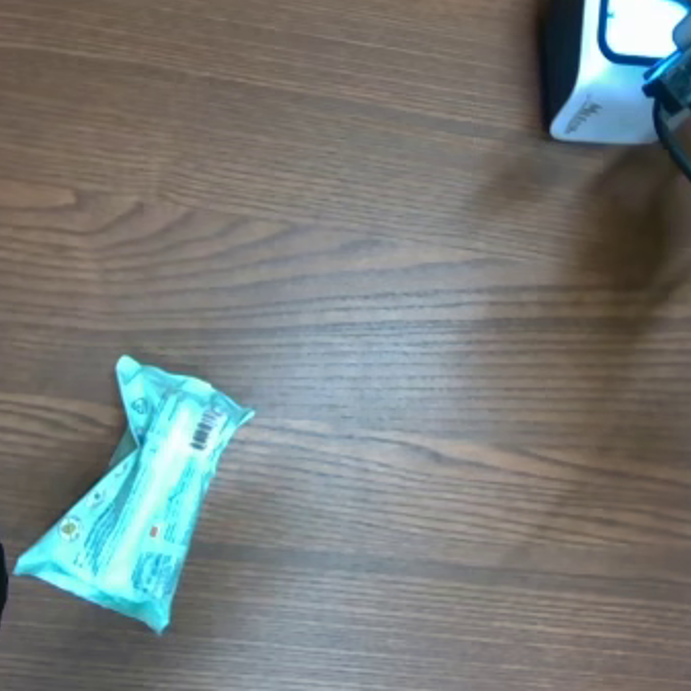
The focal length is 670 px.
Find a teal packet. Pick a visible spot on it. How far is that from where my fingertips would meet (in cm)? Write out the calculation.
Where the fingertips would meet: pixel (337, 560), depth ≈ 9.5 cm
Teal packet: pixel (109, 554), depth ≈ 33.5 cm
Forward = object depth - fingertip depth = 33.5 - 9.5 = 24.0 cm
Right of the fingertips ≈ -11.7 cm
Down from the fingertips ≈ 8.2 cm
Distance = sqrt(forward^2 + right^2 + down^2) = sqrt(24.0^2 + (-11.7)^2 + 8.2^2) = 27.9 cm
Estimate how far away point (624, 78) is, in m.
0.405
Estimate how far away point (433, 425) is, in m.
0.409
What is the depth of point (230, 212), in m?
0.412
